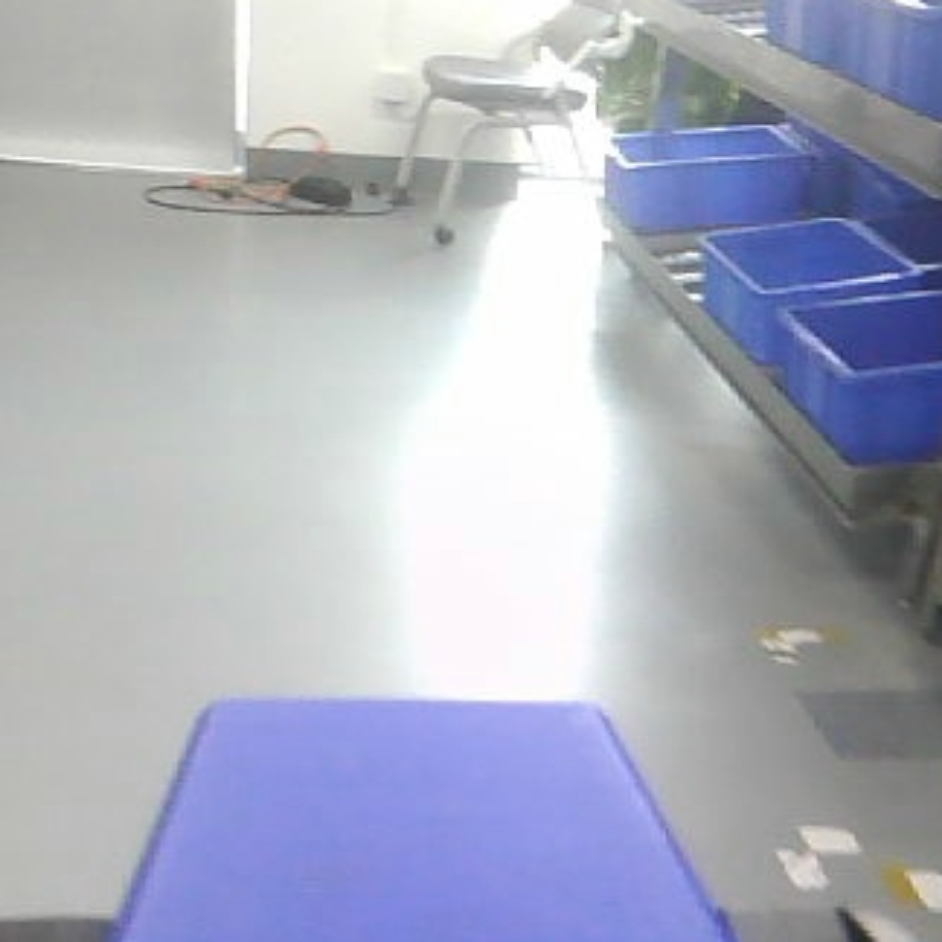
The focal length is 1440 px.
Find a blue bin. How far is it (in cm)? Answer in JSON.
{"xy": [690, 178], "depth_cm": 337.0}
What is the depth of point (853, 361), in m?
2.52
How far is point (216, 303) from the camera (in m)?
3.40
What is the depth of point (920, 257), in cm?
290.0
